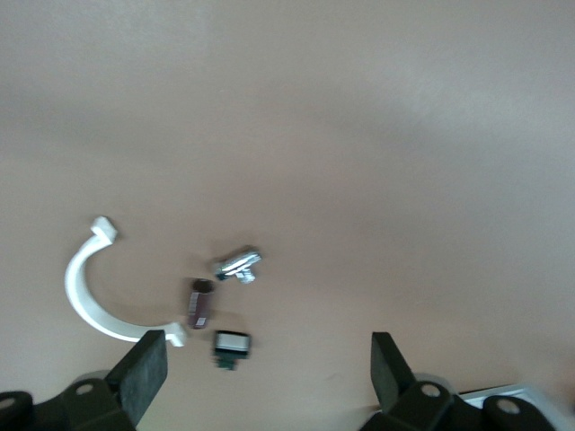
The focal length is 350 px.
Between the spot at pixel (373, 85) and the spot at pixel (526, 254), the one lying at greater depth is the spot at pixel (526, 254).
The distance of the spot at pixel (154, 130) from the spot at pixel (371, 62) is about 241 millimeters.
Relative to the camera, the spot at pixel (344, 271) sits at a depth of 470 millimeters.
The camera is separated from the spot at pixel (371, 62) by 361 millimeters.
